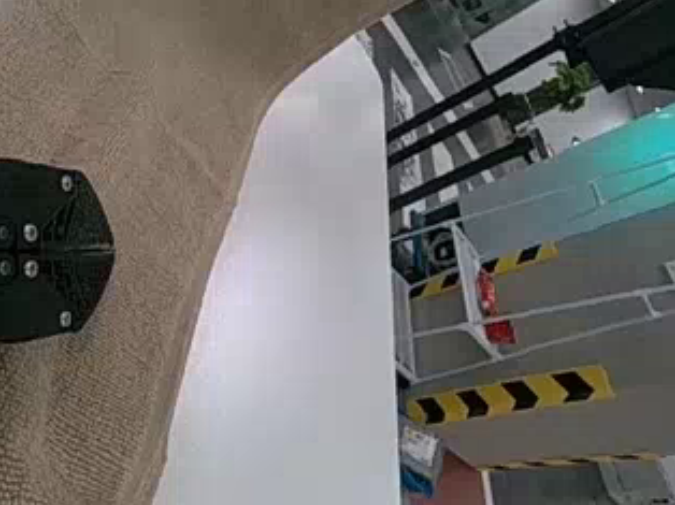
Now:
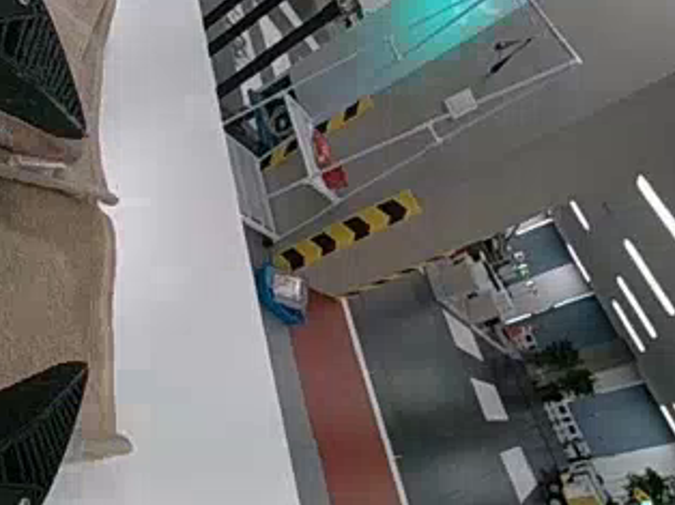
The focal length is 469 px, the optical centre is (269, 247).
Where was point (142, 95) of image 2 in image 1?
[291, 262]
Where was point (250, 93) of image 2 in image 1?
[412, 214]
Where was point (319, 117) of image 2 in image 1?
[488, 254]
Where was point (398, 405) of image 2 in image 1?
out of view
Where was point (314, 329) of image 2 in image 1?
[443, 501]
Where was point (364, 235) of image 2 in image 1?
[528, 406]
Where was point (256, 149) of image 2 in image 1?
[409, 274]
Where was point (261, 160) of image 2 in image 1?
[412, 287]
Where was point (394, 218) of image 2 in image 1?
[573, 395]
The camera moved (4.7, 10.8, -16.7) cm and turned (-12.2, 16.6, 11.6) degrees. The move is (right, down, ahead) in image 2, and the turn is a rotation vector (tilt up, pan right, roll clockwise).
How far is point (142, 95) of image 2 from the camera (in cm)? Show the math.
Match in image 1: (291, 262)
Lens distortion: small
With the camera's turn undone = (291, 262) rotated by (12.2, -16.6, -11.6) degrees = (145, 169)
Parallax in y = 169 − 95 = 74 px
Pixels from centre = 169 − 247 = -78 px
Depth = (focal length × move down − pixels from centre × move ahead) ÷ parallax = (469 × 10.8 − (-78) × (-16.7)) ÷ 74 = (5065.2 − 1302.6) ÷ 74 = 3762.6 ÷ 74 = 50.8 cm
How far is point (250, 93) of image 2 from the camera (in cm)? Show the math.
Match in image 1: (412, 214)
Lens distortion: small
With the camera's turn undone = (412, 214) rotated by (12.2, -16.6, -11.6) degrees = (256, 99)
Parallax in x = 256 − 250 = 6 px, too small to triangulate
Estimated depth ≈ 308.3 cm
